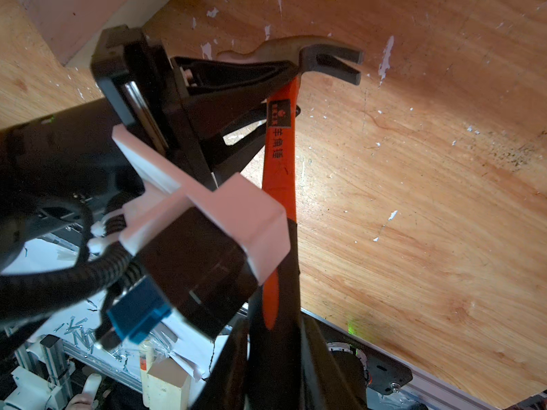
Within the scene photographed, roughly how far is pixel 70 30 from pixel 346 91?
0.812 ft

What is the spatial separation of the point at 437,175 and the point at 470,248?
9.0 centimetres

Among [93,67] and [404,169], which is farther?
[404,169]

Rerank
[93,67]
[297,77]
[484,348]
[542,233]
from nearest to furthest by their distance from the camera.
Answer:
1. [93,67]
2. [297,77]
3. [542,233]
4. [484,348]

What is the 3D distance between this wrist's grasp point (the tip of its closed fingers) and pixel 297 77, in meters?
0.131

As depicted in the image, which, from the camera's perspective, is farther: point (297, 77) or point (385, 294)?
point (385, 294)

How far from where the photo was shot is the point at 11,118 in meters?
0.317

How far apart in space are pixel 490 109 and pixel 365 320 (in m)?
0.269

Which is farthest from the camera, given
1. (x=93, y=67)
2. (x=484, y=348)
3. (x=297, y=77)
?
(x=484, y=348)

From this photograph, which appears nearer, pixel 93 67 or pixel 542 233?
pixel 93 67

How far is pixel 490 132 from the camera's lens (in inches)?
7.64

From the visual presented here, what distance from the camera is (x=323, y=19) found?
7.36 inches

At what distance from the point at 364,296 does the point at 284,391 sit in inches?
10.99

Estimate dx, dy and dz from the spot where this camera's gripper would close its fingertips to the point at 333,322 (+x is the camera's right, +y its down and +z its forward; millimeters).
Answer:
(88, 113, 246)

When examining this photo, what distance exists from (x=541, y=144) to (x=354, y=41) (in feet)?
0.577

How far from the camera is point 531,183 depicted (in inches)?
8.02

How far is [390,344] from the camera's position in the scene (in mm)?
335

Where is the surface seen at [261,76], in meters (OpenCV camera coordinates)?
(-0.007, -0.067, 0.127)

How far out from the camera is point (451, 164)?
0.212 m

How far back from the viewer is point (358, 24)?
183 millimetres

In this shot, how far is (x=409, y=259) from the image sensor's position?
0.266 m

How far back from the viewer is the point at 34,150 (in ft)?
0.360

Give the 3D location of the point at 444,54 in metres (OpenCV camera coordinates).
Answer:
(0.136, -0.111, 0.179)

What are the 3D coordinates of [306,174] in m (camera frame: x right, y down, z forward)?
(0.036, -0.032, 0.251)

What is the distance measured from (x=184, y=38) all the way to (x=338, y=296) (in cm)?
33.3

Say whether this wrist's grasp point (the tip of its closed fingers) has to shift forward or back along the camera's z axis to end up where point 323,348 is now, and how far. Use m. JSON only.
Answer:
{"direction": "back", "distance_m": 0.034}

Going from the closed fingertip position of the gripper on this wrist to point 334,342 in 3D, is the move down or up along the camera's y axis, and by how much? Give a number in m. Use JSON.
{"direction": "down", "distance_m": 0.141}
